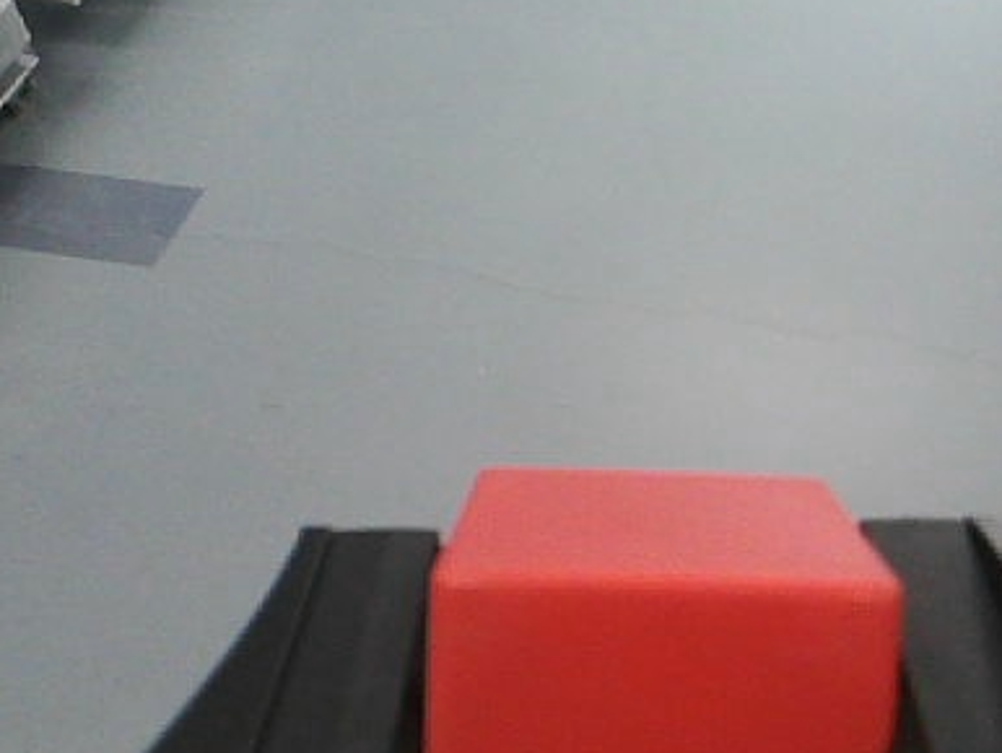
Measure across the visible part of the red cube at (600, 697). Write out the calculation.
Real size ≈ 3.5 cm
Edges: (427, 697), (899, 697)
Size in pixels = 899 - 427 = 472 px
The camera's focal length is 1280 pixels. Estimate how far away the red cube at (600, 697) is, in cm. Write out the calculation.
Depth = focal length · real size / size in pixels = 1280 · 3.5 / 472 = 9.5 cm
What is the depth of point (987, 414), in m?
1.36
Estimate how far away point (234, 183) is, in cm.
158.5
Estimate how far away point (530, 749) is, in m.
0.09
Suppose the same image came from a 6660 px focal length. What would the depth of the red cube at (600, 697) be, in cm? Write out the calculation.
Depth = focal length · real size / size in pixels = 6660 · 3.5 / 472 = 49.4 cm
